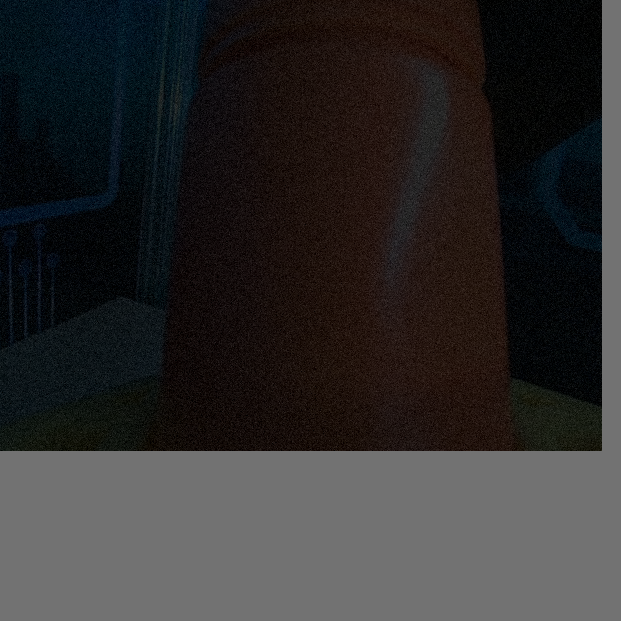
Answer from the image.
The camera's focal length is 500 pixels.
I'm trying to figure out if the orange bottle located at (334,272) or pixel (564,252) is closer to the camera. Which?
the orange bottle located at (334,272)
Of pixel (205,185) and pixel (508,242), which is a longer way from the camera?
pixel (508,242)
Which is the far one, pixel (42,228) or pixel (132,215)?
pixel (132,215)
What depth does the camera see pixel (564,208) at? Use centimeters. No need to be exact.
55 cm
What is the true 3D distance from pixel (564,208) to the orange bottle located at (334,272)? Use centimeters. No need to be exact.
57 cm
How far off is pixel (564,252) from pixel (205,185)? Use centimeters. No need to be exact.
58 cm
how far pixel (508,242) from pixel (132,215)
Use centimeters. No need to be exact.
50 cm
